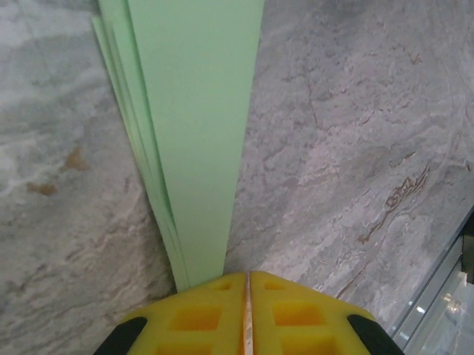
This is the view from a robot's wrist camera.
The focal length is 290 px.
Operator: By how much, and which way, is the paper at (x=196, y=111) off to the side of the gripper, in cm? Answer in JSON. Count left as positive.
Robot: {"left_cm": 1.2}
